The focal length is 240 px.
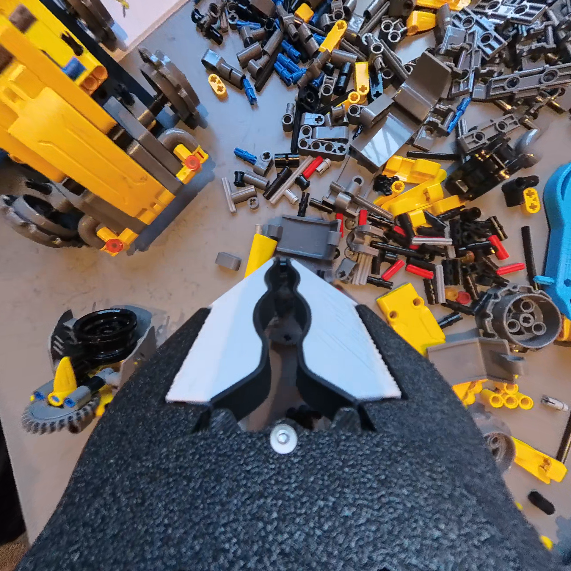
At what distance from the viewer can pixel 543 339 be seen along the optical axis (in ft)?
0.443

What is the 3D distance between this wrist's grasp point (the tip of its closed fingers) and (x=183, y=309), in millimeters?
75

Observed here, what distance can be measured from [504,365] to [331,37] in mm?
219

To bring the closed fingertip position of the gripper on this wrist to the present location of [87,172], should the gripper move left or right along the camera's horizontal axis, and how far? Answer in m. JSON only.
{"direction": "left", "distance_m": 0.089}

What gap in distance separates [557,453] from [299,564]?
20.2 centimetres

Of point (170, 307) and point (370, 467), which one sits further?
point (170, 307)

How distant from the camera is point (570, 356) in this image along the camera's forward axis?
145 millimetres

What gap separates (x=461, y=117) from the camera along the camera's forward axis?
15.3 centimetres

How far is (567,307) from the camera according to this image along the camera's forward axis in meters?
0.130

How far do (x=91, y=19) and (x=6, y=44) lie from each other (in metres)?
0.098

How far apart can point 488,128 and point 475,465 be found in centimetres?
18.3

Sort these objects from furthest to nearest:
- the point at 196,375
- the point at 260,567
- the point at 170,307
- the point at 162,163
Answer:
the point at 170,307, the point at 162,163, the point at 196,375, the point at 260,567

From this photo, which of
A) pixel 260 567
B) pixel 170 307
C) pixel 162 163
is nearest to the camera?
pixel 260 567

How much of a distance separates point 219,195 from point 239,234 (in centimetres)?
3.0

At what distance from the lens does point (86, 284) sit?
166 millimetres

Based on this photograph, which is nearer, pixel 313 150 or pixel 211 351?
pixel 211 351

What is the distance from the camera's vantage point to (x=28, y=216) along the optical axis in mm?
132

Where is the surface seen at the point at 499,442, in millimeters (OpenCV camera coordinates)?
(119, 88, 133)

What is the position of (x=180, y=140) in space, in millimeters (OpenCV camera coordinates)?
(-59, -81, 134)

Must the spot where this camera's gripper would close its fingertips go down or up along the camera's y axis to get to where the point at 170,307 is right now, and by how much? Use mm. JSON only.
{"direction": "down", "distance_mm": 29}

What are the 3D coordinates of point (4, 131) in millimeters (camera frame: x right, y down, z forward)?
(-109, -60, 93)

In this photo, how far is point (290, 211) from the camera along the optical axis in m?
0.159

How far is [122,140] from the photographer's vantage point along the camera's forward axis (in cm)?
11.5

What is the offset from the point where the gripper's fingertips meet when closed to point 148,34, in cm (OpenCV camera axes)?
(-9.5, -16.2, 1.5)

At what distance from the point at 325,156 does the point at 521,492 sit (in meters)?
0.238

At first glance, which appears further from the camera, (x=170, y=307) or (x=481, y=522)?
(x=170, y=307)

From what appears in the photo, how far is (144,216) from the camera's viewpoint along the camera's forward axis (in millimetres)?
138
